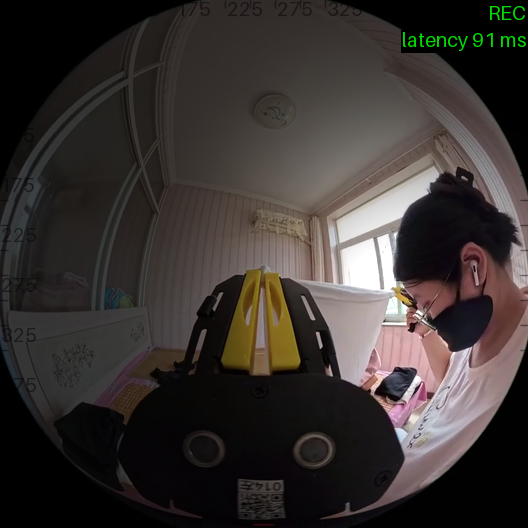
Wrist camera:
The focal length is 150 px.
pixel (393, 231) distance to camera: 6 ft
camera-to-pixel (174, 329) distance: 6 ft
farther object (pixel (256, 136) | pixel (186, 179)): Pixel (186, 179)
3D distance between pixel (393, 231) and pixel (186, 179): 12 ft
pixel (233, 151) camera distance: 6 ft
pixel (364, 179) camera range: 7 ft
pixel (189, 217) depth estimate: 8 ft
